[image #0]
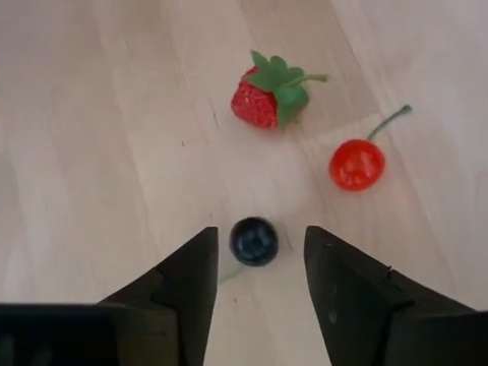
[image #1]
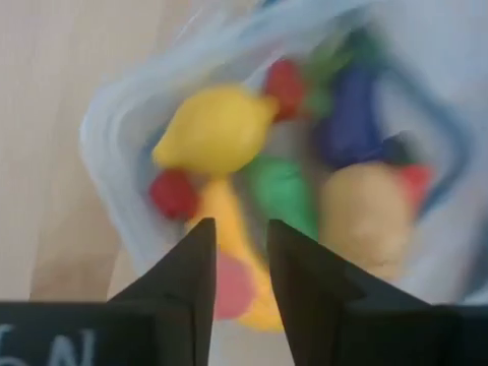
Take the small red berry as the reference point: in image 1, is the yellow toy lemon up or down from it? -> up
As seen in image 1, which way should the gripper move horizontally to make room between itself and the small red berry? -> right
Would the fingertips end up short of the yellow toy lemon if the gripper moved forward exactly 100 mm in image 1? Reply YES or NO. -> NO
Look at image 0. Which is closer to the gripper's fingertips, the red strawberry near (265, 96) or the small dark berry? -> the small dark berry
